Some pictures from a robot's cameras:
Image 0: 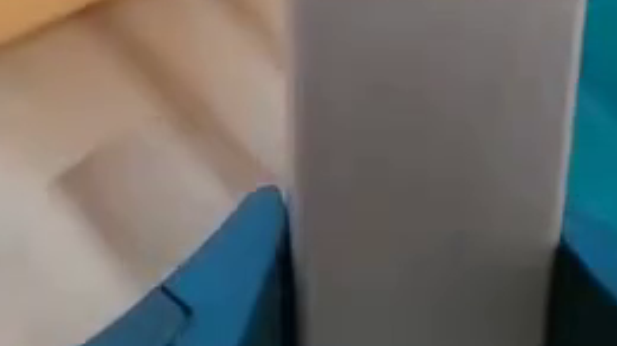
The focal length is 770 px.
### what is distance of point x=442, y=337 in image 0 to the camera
9.0 centimeters

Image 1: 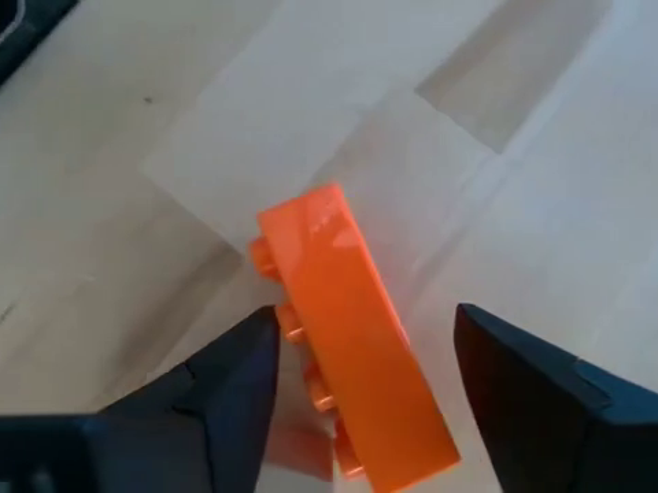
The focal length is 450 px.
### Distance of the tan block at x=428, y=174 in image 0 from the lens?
8.3 centimeters

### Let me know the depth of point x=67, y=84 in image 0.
26.7 centimeters

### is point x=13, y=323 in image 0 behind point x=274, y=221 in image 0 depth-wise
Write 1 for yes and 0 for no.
1

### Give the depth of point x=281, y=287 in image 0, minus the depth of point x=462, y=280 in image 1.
-3.6 centimeters

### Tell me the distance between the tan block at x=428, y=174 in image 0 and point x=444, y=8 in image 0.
1.8 centimeters

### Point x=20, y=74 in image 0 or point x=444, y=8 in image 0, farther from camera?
point x=20, y=74 in image 0

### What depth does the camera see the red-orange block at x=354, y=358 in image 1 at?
8.8 centimeters

